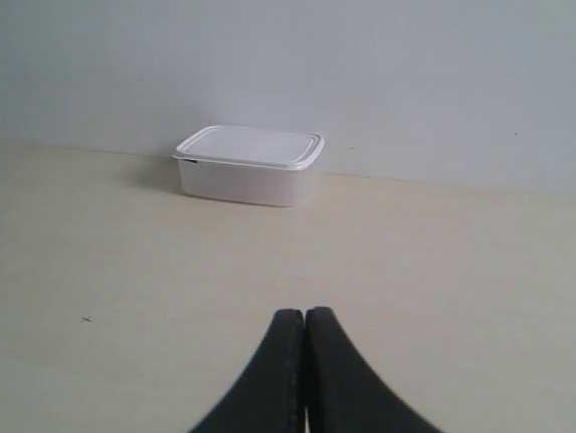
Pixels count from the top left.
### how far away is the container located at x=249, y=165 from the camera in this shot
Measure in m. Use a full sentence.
Seen from the camera, the container located at x=249, y=165 lies at a depth of 0.622 m.

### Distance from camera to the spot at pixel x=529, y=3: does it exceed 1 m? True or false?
False.

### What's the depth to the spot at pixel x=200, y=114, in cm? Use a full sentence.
The spot at pixel x=200, y=114 lies at roughly 75.5 cm from the camera.

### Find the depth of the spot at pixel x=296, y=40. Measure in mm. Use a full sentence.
From the viewpoint of this photo, the spot at pixel x=296, y=40 is 664 mm away.

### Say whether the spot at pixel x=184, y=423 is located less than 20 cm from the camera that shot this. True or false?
False.

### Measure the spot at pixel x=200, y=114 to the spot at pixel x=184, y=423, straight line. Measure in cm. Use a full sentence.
Measured point to point, the spot at pixel x=200, y=114 and the spot at pixel x=184, y=423 are 50.6 cm apart.

